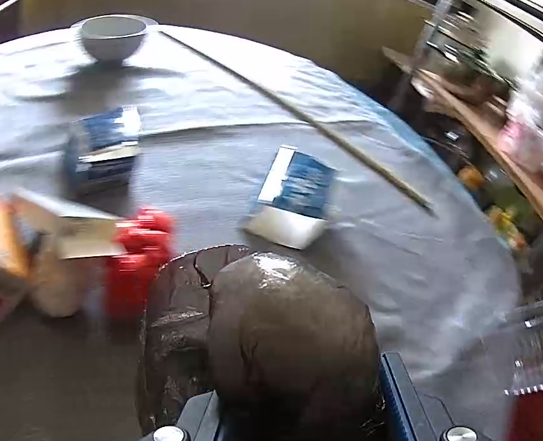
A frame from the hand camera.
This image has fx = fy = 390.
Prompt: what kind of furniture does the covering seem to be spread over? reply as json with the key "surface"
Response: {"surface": "table"}

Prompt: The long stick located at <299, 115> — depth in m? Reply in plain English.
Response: The range from the camera to the long stick located at <299, 115> is 0.52 m.

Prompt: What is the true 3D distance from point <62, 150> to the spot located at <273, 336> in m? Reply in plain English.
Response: In the real scene, point <62, 150> and the spot located at <273, 336> are separated by 0.36 m, point to point.

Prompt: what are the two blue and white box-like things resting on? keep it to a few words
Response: on the silvery grey sheet

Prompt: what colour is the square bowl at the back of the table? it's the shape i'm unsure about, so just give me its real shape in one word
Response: round

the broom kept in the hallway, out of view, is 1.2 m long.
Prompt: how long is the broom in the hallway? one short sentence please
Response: the broom in the hallway is 1.2 m long.

